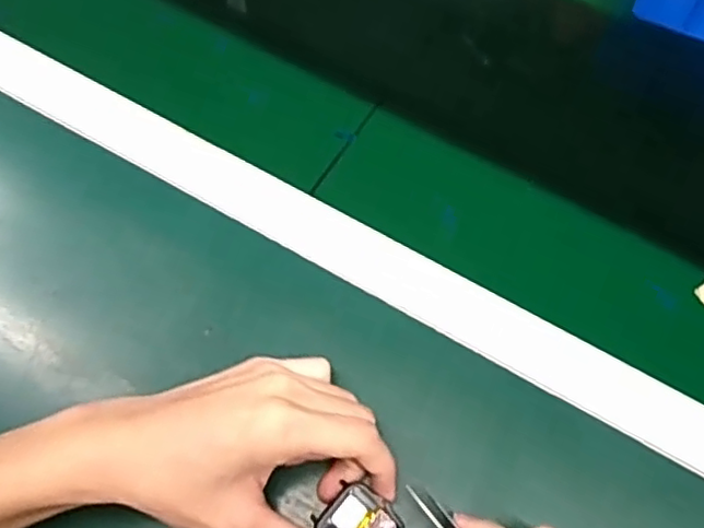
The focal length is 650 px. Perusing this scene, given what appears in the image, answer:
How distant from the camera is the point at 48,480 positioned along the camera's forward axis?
347mm

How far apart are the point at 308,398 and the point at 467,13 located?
1.376ft

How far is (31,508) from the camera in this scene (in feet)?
1.132

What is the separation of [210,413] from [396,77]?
1.323 feet

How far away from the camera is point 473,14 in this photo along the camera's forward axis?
59.7 centimetres

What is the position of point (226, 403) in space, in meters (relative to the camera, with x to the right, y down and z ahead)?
(-0.060, 0.070, 0.349)

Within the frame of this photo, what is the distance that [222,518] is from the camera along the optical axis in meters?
0.341

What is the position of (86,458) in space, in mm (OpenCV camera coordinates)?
(-127, 94, 350)

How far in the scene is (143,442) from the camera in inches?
13.74

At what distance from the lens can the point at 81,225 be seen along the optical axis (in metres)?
0.498

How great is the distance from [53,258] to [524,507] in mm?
359

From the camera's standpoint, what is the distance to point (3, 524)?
34.8cm

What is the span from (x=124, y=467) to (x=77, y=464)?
23mm

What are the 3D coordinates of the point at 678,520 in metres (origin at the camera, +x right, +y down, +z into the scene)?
(0.192, 0.148, 0.366)

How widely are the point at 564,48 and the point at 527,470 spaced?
389 mm

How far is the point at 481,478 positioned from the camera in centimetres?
39.1

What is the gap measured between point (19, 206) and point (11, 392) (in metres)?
0.137

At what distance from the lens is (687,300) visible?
43.8 cm

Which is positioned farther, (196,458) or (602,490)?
(602,490)
